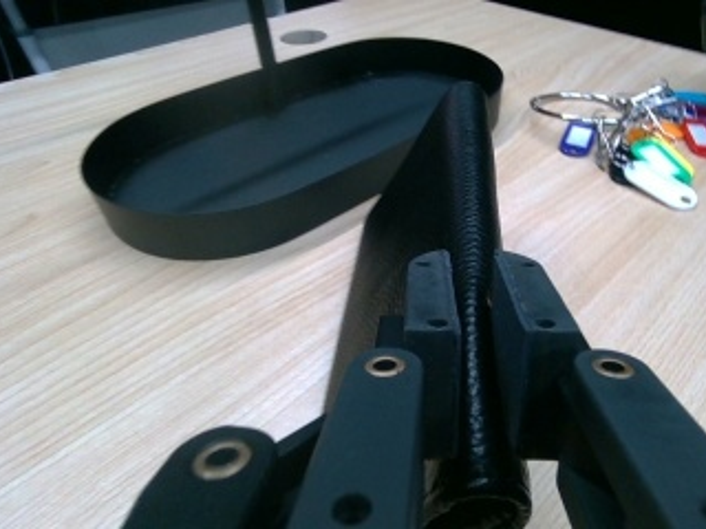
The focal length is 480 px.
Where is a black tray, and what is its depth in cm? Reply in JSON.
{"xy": [223, 170], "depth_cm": 31.6}
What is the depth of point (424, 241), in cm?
16.3
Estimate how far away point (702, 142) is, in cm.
33.7
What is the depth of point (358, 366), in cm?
7.0
